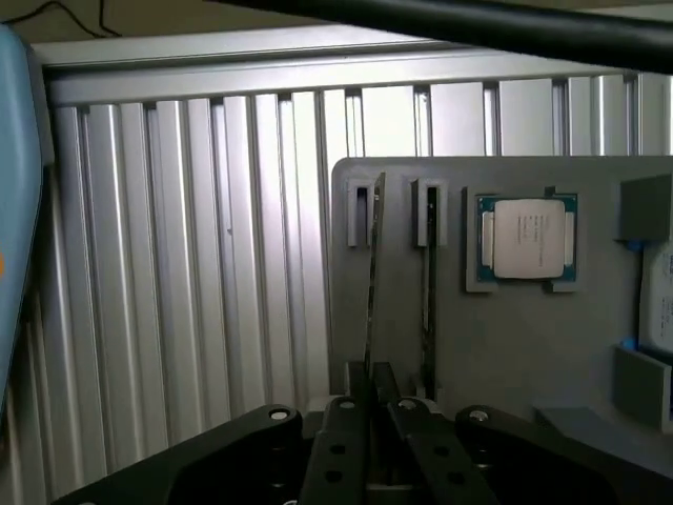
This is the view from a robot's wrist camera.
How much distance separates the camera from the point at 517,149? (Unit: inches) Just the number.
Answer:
9.4
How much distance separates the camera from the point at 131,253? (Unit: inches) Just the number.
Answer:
9.7
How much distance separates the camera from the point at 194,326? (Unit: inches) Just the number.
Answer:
9.8
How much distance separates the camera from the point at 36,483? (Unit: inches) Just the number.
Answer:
10.1
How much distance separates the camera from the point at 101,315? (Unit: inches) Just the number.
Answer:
9.8
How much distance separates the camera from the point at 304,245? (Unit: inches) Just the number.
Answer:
9.6
